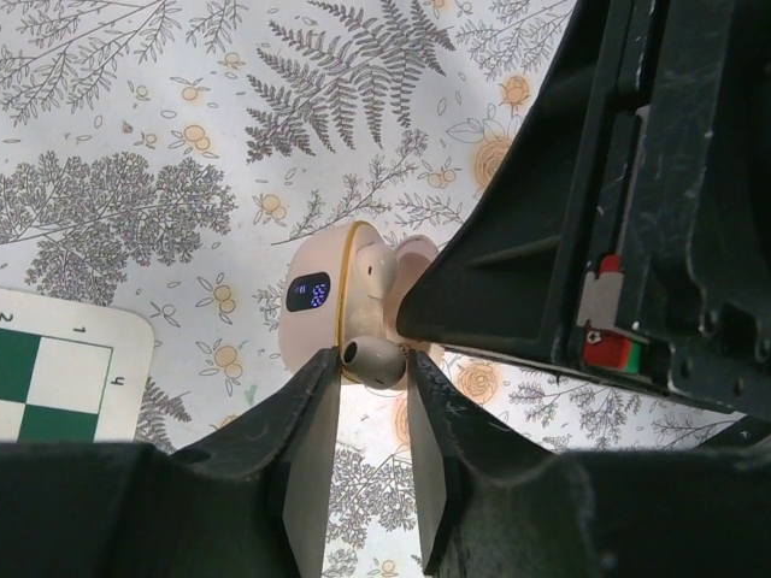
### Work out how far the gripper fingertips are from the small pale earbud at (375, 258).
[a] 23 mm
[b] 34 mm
[b]

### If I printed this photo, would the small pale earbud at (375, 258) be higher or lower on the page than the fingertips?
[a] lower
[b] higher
[b]

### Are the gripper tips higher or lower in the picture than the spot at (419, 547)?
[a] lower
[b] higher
[b]

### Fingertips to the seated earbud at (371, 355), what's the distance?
1 mm

